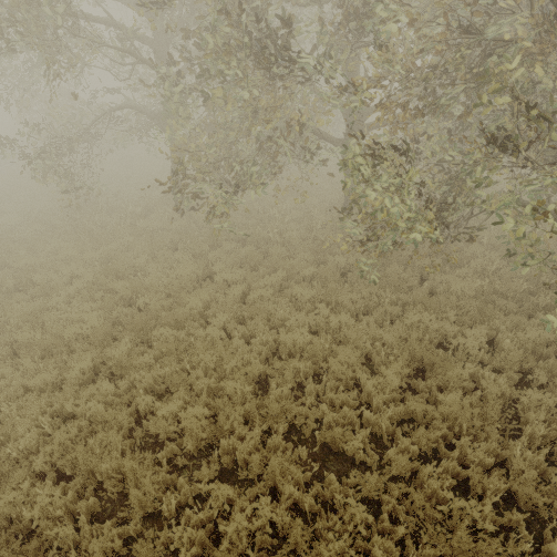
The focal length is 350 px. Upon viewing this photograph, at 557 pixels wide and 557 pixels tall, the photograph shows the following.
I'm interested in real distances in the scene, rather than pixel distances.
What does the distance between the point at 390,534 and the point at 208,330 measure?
15.5 feet

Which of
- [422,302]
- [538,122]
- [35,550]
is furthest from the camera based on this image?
[422,302]

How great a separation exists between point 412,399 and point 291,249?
6095mm

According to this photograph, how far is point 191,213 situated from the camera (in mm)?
14619

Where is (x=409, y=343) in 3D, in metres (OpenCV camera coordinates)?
(2.56, 1.32, 7.17)

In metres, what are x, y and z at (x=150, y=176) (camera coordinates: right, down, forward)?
(-7.21, -5.62, 19.65)

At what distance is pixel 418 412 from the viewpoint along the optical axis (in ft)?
19.3

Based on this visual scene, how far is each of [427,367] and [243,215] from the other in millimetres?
9787

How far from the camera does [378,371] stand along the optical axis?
7.11 meters

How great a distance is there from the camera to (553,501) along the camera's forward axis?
16.3 ft

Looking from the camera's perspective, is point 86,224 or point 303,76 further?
point 86,224

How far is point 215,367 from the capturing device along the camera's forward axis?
7037 mm

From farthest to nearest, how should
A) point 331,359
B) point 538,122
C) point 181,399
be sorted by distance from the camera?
point 331,359, point 181,399, point 538,122

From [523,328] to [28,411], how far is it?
9899 millimetres

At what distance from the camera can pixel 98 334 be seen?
7489 mm

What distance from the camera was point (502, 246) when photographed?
10.3 meters

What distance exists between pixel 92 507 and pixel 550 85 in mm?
8530

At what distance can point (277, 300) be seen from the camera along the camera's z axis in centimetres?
893

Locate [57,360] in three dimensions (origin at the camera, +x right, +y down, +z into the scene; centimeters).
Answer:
(-484, 180, 726)

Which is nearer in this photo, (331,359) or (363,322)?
(331,359)

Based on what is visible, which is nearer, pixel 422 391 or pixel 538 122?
pixel 538 122

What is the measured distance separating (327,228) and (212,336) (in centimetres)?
574

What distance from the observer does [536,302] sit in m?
8.28
